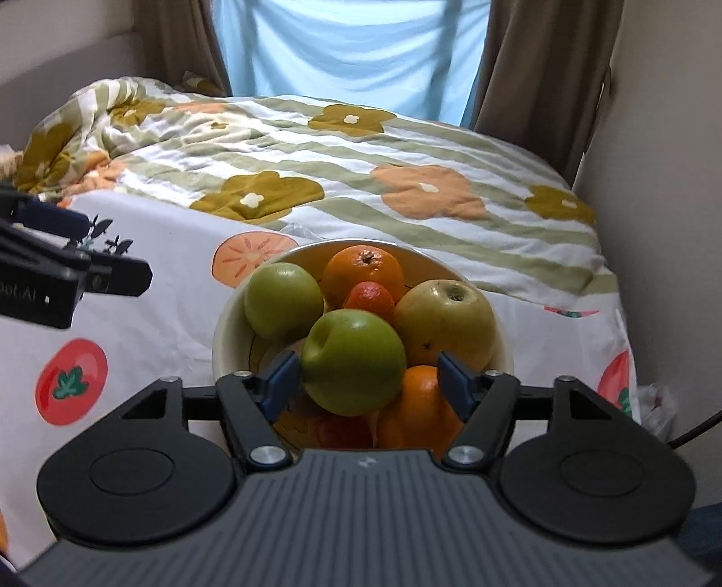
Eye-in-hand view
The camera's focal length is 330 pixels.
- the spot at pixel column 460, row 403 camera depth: 10.0 centimetres
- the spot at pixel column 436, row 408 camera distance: 15.4 centimetres
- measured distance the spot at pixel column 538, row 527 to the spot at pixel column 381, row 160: 90.4 centimetres
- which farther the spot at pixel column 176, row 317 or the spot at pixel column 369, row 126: the spot at pixel column 369, row 126
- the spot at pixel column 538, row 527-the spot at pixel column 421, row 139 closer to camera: the spot at pixel column 538, row 527
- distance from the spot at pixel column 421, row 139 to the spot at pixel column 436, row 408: 98.8 centimetres
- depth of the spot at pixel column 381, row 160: 86.8 centimetres
